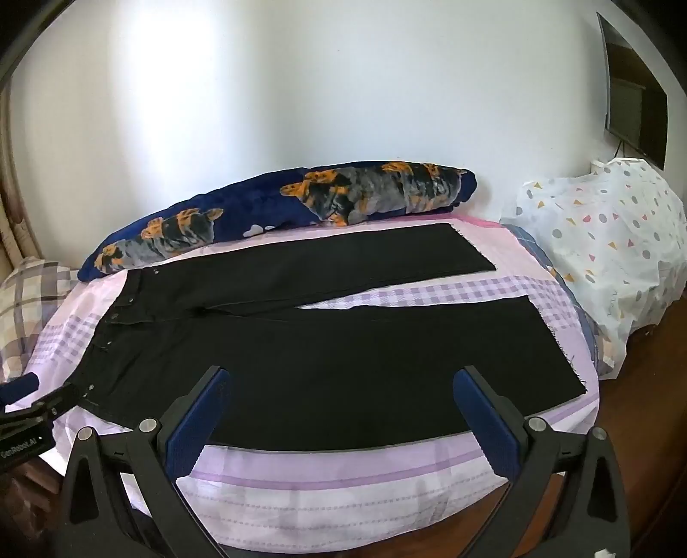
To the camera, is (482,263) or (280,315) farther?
(482,263)

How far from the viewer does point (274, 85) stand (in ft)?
1.554

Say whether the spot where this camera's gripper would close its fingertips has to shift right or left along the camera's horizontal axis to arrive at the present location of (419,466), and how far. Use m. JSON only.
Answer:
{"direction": "right", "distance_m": 0.073}

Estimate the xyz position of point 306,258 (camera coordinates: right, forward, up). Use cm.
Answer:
(-6.4, 48.2, 6.0)

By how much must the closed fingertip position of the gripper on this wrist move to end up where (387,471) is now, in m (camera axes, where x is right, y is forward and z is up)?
(0.041, 0.073, -0.131)

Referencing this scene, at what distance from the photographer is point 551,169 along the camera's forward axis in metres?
0.636

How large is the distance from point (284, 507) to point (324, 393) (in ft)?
0.433

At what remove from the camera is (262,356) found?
31.5 centimetres

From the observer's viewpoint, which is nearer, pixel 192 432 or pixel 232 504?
pixel 192 432

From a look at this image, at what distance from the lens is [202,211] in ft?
1.703

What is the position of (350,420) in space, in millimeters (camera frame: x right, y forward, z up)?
(9, 247, -131)

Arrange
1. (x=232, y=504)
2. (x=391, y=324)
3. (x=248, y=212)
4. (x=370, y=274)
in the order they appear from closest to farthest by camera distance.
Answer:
1. (x=232, y=504)
2. (x=391, y=324)
3. (x=370, y=274)
4. (x=248, y=212)

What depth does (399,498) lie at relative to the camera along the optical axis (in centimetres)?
18.1

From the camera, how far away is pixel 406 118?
554mm

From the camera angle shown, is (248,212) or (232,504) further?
(248,212)

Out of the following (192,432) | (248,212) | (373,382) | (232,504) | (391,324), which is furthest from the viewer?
(248,212)

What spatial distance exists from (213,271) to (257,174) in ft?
0.968

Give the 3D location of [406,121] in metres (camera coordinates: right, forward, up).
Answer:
(0.164, 0.558, 0.429)

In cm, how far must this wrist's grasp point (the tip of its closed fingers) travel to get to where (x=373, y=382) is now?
16.7

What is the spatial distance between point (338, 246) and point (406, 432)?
14.39 inches

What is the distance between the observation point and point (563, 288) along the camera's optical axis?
442mm

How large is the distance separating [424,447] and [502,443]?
18.9 centimetres

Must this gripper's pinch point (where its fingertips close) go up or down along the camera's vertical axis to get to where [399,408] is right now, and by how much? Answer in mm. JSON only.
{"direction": "down", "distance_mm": 85}

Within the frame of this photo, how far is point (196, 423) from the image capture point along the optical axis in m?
0.074

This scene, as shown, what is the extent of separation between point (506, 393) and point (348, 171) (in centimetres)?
49.7

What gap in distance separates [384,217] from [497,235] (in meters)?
0.285

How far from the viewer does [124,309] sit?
38.5cm
